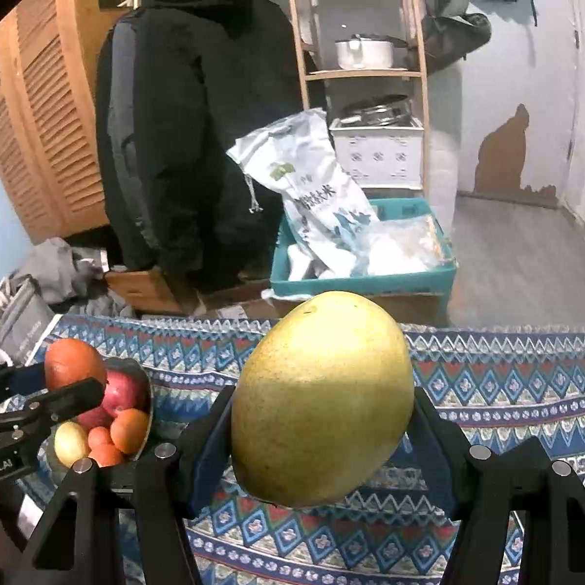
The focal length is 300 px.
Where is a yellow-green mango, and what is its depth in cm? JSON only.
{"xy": [322, 399], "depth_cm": 8.4}
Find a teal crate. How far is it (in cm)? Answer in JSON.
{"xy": [363, 284], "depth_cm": 53.5}
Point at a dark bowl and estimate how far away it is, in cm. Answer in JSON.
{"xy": [147, 391], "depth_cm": 35.1}
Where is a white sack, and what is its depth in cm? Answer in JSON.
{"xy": [315, 191], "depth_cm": 58.3}
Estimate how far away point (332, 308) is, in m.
0.098
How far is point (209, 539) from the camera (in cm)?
24.0
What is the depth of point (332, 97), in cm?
78.4
